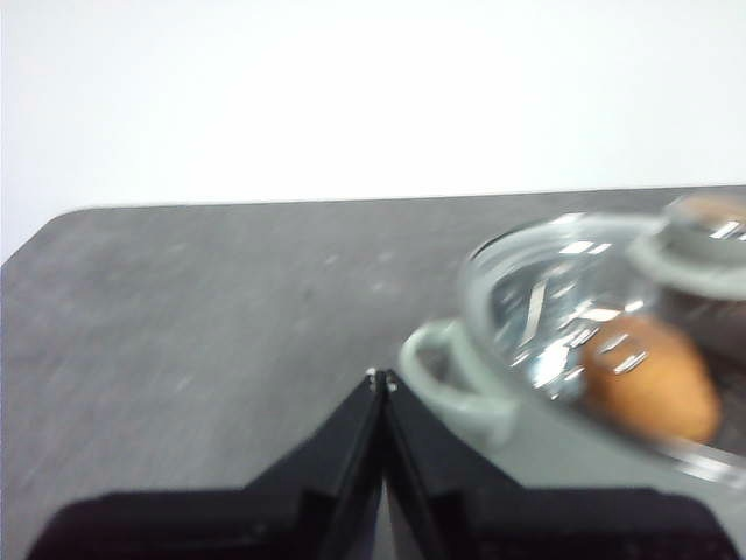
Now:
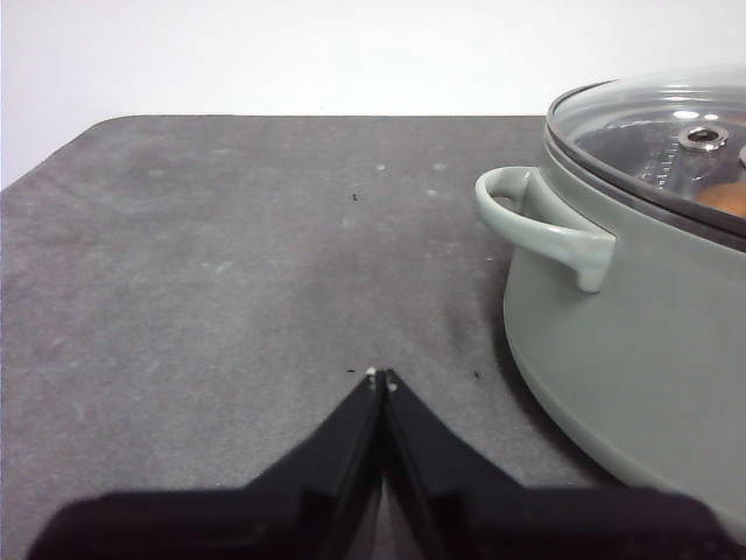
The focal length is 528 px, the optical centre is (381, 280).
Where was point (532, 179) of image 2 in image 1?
[452, 336]
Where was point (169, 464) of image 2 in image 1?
out of view
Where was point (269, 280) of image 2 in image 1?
[229, 394]
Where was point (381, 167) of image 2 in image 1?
[331, 260]
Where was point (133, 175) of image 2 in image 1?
[92, 279]
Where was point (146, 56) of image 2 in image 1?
[102, 154]
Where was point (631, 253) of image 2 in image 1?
[525, 416]
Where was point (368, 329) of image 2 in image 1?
hidden
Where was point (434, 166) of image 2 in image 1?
[380, 256]
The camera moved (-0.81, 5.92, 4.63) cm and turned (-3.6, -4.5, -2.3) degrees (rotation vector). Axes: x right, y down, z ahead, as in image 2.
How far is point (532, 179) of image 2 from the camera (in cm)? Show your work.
Match in image 1: (452, 336)
Lens distortion: small
Without the rotation = (452, 336) rotated by (3.6, 4.5, 2.3) degrees = (493, 307)
Disparity in y = 307 − 179 = 128 px
Pixels from centre = 307 − 280 = 27 px
Depth = (focal length × move down − pixels from centre × move ahead) / disparity = (528 × 5.92 − 27 × 4.63) / 128 = (3125.76 − 125.01) / 128 = 3000.75 / 128 = 23.4 cm
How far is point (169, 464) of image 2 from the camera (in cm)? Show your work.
Match in image 1: out of view, so can't triangulate
Depth ≈ 25.2 cm
